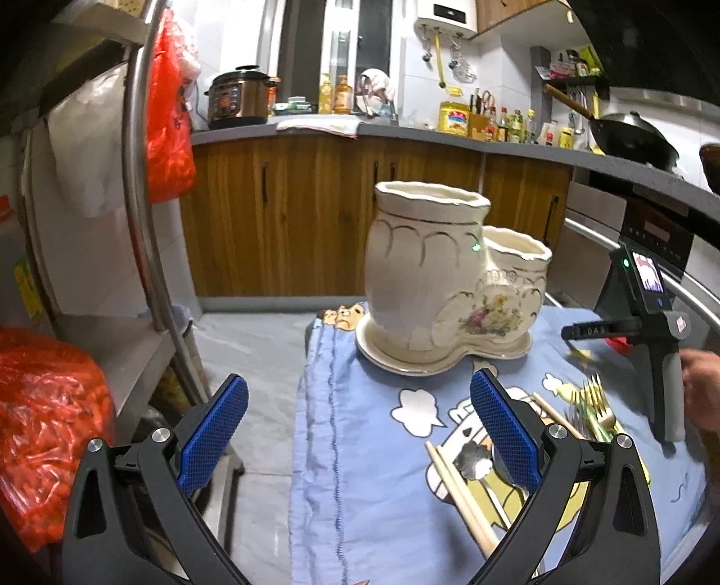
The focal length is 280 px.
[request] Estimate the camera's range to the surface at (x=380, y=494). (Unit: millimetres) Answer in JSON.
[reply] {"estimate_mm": 138}
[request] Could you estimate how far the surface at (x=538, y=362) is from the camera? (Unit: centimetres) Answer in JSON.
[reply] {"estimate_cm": 25}
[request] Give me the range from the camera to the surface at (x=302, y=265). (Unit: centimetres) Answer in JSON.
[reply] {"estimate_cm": 109}
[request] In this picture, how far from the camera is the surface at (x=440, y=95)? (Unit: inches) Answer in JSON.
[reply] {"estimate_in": 47}
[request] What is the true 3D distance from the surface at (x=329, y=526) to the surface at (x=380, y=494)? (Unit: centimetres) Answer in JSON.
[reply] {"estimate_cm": 4}
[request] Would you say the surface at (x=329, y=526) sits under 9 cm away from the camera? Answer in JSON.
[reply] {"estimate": false}
